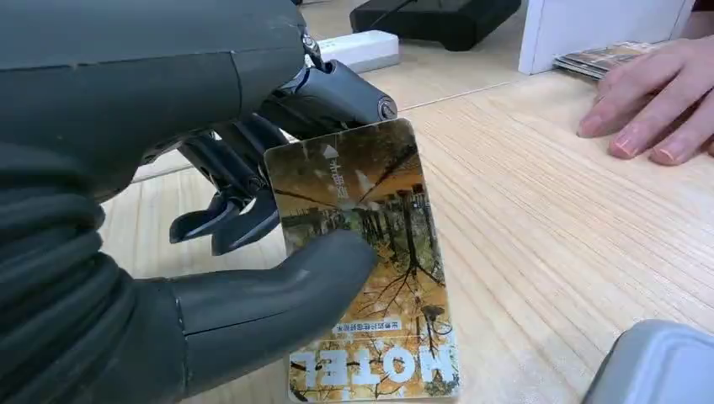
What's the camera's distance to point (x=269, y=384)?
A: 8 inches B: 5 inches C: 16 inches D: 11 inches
B

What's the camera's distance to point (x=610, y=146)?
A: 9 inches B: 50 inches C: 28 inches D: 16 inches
A

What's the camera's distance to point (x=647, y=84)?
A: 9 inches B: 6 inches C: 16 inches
A

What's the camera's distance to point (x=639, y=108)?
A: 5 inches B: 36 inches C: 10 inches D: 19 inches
C

